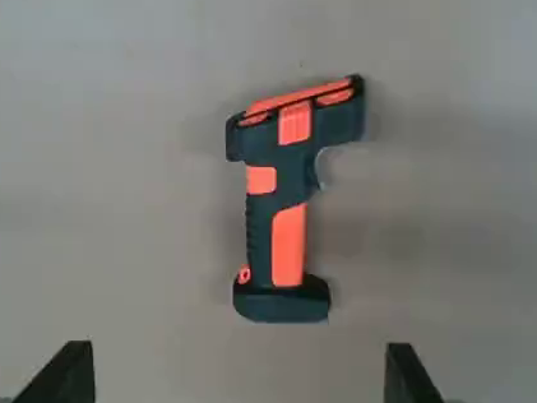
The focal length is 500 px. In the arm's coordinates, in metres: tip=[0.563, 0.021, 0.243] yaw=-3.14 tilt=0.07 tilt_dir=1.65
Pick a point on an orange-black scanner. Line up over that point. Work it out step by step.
Orange-black scanner: pixel (286, 195)
Going straight down, the gripper lands at: (260, 204)
Gap right in the picture ~ 0.018 m
Gap up in the picture ~ 0.007 m
Picture right, in the arm's axes = (cos(yaw), sin(yaw)) = (cos(-3.14), sin(-3.14)) = (-1.000, -0.002)
Picture up, in the arm's axes = (-sin(yaw), cos(yaw)) = (0.002, -1.000)
Move = gap right * picture right + gap up * picture up = 0.018 * (-1.000, -0.002) + 0.007 * (0.002, -1.000) = (-0.018, -0.007) m
Target = tip + move = (0.563, 0.021) + (-0.018, -0.007) = (0.545, 0.014) m
Length of the move = sqrt((-0.018)**2 + (-0.007)**2) = 0.019 m
Lined up before moving (within 0.02 m)? 0.019 < 0.02, so yes
